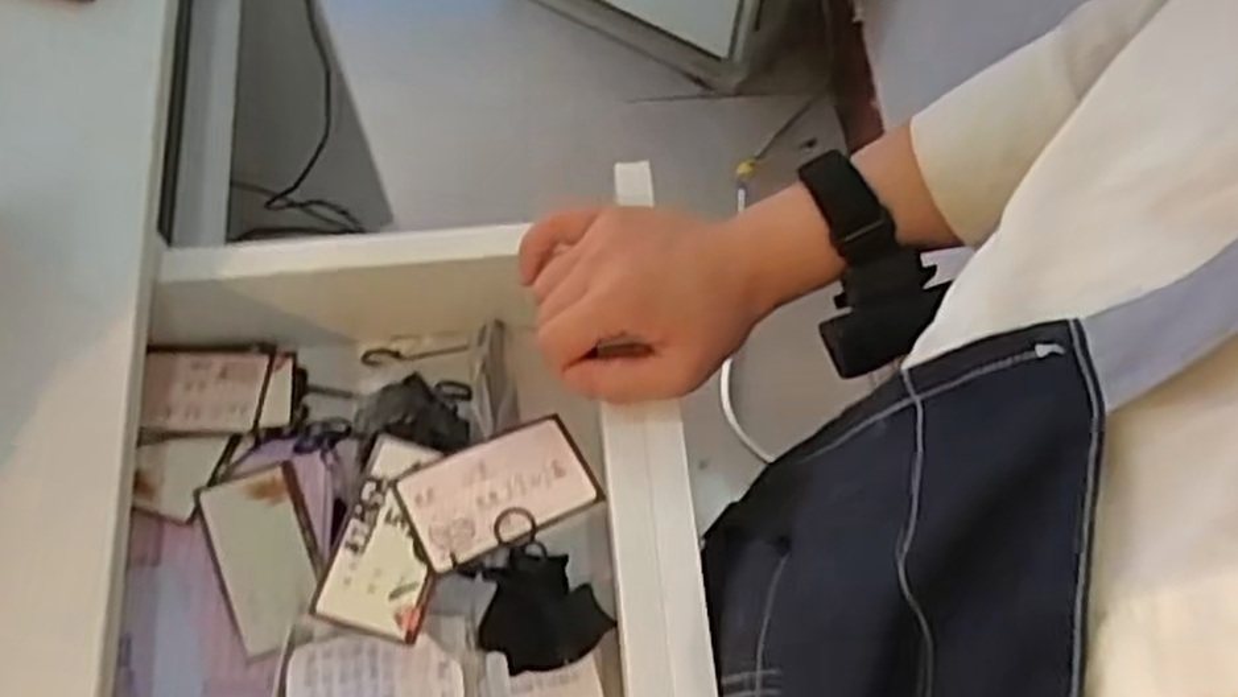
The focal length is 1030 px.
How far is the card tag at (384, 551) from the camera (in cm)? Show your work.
Opposite edges: (420, 446), (361, 630)
True span ≈ 8.9 cm
Apparent span = √((420 - 361)² + (630 - 446)²) = 193 px
Depth = focal length × true span / apparent span = 1030 × 8.9 / 193 = 47.5 cm
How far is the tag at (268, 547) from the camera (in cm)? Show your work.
Opposite edges: (228, 479), (282, 648)
True span ≈ 8.9 cm
Apparent span = √((282 - 228)² + (648 - 479)²) = 177 px
Depth = focal length × true span / apparent span = 1030 × 8.9 / 177 = 51.8 cm
